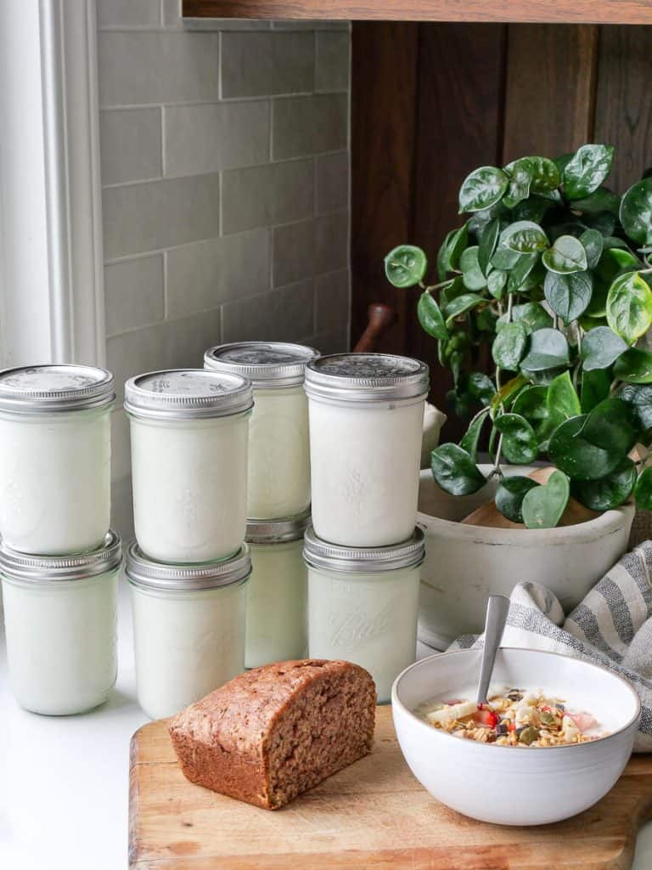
Seen from the camera, the stacked mason jar near (364, 510) lies at a depth of 1.32 metres.
The silver metal jar lid near (187, 394) lies at a distance from the glass mason jar of yogurt near (188, 463) of about 0.05 metres.
The estimated depth of the glass mason jar of yogurt near (188, 463) from the camera is 1.28 metres.
The z-distance from the camera to the white ceramic planter pot is 1.41 metres.
The range from the camera to the silver metal jar lid near (187, 394) is 1.28 metres.
